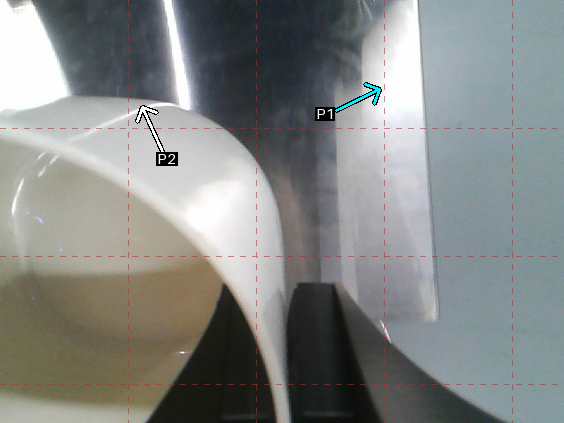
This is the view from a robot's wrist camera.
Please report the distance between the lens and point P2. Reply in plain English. About 4.3 inches.
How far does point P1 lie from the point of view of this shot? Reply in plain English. 10.8 inches, roughly.
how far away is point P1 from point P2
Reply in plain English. roughly 7.7 inches
